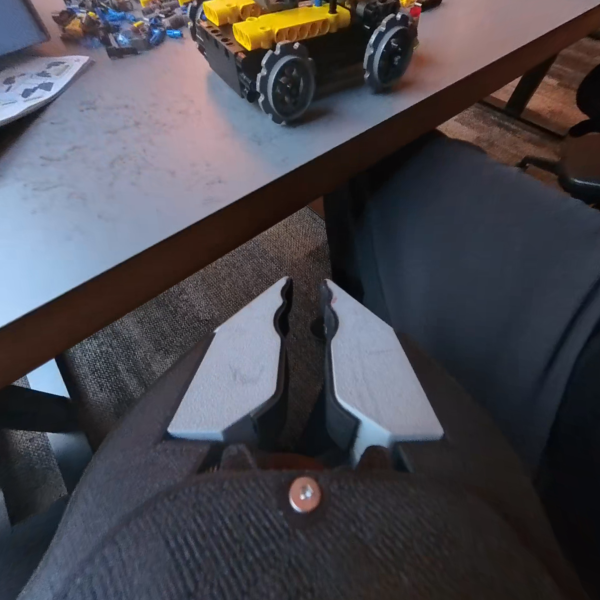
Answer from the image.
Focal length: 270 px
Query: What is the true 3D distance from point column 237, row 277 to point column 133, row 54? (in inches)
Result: 28.6 in
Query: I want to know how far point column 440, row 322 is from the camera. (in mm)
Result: Point column 440, row 322 sits about 186 mm away.
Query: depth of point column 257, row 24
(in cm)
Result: Around 16.6 cm.
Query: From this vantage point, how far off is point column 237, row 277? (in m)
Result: Roughly 0.952 m from the viewpoint.
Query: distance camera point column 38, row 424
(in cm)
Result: About 64.3 cm from the camera.
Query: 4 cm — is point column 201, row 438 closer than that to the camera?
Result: nope
